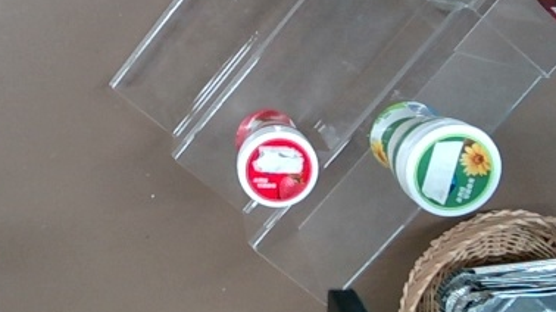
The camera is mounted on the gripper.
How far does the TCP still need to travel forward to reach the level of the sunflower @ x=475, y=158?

about 16.6 centimeters

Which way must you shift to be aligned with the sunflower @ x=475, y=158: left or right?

right

